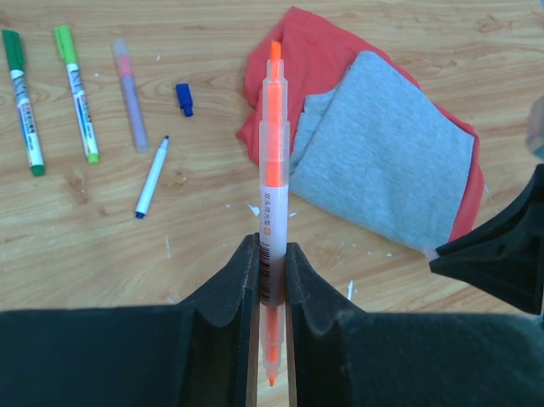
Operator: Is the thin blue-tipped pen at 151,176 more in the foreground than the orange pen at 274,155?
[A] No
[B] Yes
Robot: [A] No
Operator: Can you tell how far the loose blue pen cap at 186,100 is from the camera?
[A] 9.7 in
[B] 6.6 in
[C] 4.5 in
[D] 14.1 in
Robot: [D] 14.1 in
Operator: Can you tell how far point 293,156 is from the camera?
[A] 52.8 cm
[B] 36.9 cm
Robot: [B] 36.9 cm
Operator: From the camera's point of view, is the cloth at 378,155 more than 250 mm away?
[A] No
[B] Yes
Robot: [B] Yes
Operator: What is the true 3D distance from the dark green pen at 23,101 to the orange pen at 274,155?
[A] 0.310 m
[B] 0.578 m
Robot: [A] 0.310 m
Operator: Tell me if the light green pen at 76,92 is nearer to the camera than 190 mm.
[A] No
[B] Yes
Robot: [A] No
